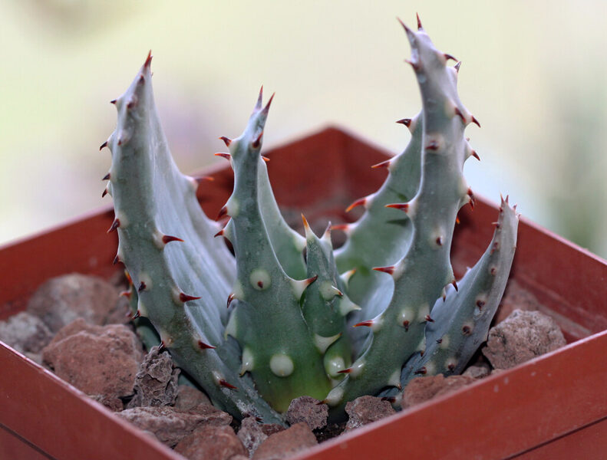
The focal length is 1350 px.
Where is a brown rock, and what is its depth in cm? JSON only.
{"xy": [172, 421], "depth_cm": 18.0}
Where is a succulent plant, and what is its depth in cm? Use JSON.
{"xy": [310, 290], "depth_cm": 18.4}
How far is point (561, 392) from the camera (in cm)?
17.6
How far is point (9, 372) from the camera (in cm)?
18.4
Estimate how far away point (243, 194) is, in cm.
17.3
